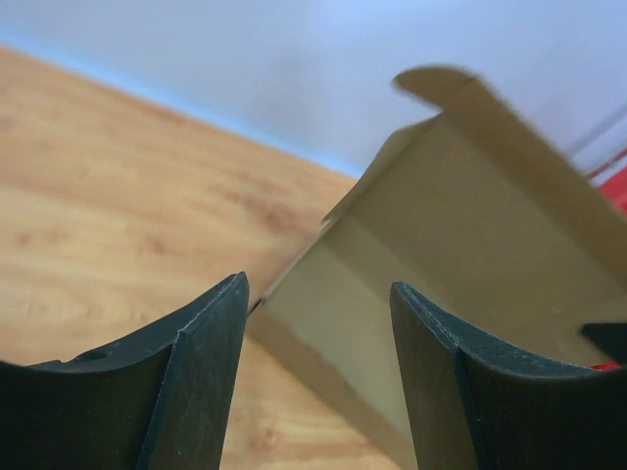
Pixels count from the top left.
depth from camera for the spot at (425, 24)
I need it in m.
Answer: Approx. 0.52 m
Find the distance between the spot at (118, 351) and the camera. I need it in m.
Answer: Approx. 0.08 m
Check which of the spot at (348, 236) and the spot at (104, 197) is farther from the camera.
Answer: The spot at (348, 236)
